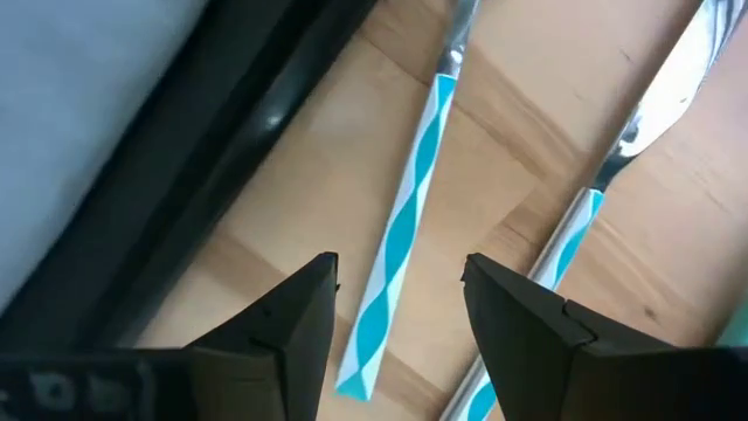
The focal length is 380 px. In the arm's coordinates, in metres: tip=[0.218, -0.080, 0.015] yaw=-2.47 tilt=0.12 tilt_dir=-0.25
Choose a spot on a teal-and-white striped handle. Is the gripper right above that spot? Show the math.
Teal-and-white striped handle: pixel (403, 228)
Going straight down, the gripper lands at: (407, 244)
Offset right in the image ≈ -0.001 m
Offset up in the image ≈ 0.005 m
Image right, in the arm's axes = (cos(yaw), sin(yaw)) = (cos(-2.47), sin(-2.47)) = (-0.783, -0.622)
Image up, in the arm's axes = (-sin(yaw), cos(yaw)) = (0.622, -0.783)
Move = offset right × image right + offset up × image up = -0.001 × (-0.783, -0.622) + 0.005 × (0.622, -0.783) = (0.004, -0.003) m
New position = tip + move = (0.218, -0.080) + (0.004, -0.003) = (0.222, -0.083) m
Length of the move = √(0.004² + (-0.003)²) = 0.005 m
Lined up (within 0.02 m)? 0.005 < 0.02, so yes
